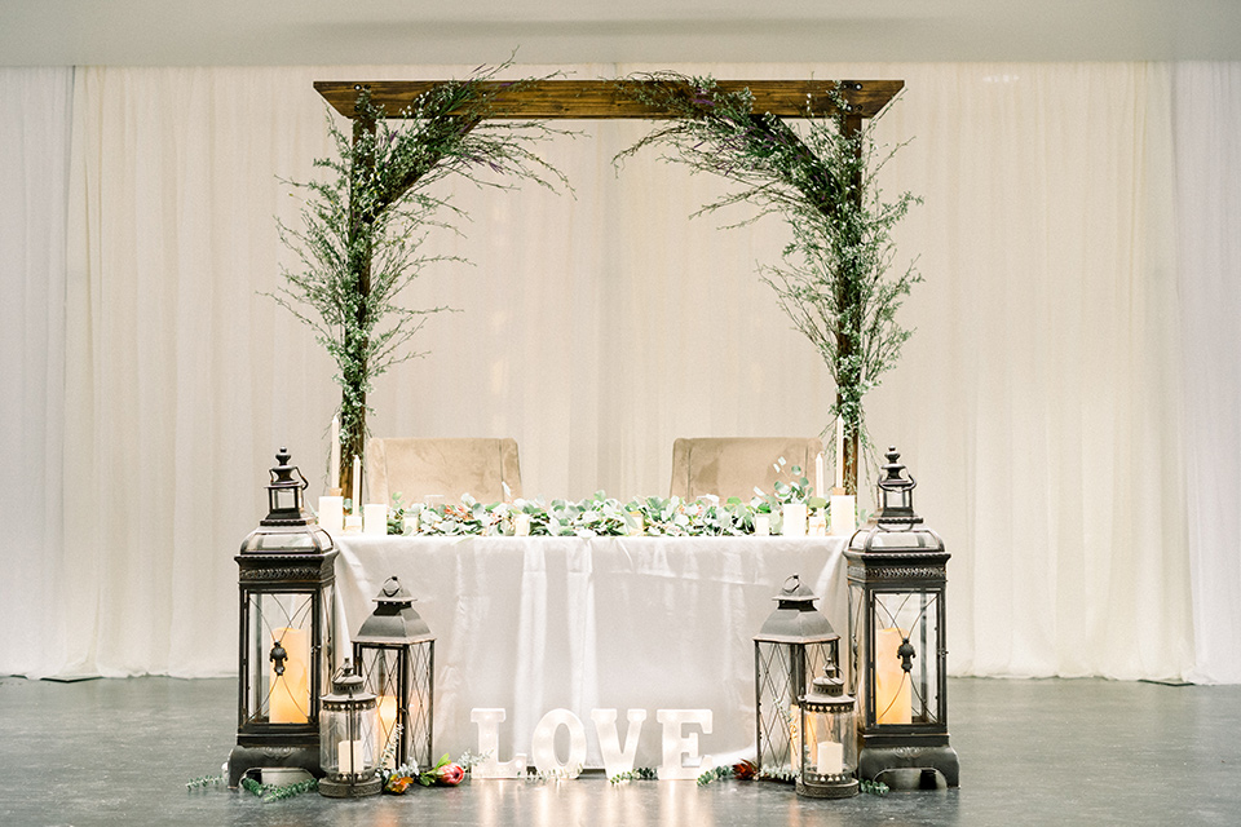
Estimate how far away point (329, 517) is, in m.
3.96
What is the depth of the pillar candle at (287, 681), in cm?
362.9
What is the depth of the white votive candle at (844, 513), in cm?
403.5
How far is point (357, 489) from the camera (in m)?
4.25
